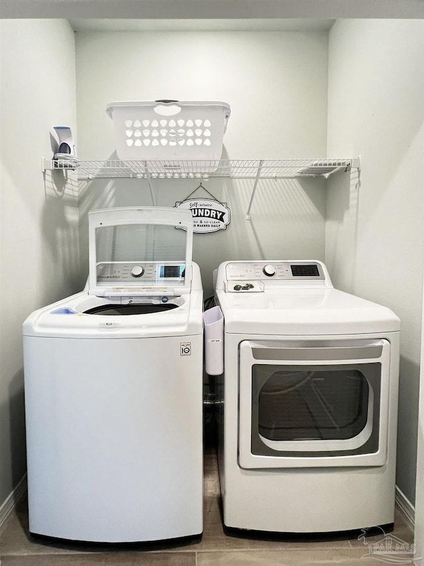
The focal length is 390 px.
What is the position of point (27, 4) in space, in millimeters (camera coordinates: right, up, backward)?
(-500, 752, -1053)

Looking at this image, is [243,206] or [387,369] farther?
[243,206]

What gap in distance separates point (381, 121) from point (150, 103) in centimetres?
106

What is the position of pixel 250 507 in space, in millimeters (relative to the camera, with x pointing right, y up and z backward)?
(147, -850, -1476)

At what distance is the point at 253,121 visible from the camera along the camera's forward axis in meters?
2.41

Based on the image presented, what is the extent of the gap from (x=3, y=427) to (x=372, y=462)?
1458mm

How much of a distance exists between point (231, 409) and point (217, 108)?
1332mm

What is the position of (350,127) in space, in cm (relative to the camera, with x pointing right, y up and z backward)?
(74, 84, -210)

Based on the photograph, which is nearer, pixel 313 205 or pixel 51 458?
pixel 51 458

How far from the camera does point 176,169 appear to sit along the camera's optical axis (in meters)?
2.19

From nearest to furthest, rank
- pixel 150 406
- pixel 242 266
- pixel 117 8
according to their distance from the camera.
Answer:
pixel 117 8
pixel 150 406
pixel 242 266

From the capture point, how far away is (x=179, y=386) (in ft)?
4.56

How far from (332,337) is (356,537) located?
80 cm

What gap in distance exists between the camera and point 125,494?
1.40 meters

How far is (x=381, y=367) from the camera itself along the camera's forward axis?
144 centimetres

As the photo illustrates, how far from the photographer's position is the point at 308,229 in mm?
2480

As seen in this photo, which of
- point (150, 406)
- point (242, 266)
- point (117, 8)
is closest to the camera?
point (117, 8)

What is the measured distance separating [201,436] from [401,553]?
85 centimetres

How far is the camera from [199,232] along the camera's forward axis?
8.05 feet

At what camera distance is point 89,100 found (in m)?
2.38

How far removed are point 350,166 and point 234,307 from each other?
1.06m

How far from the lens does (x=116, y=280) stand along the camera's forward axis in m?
1.98
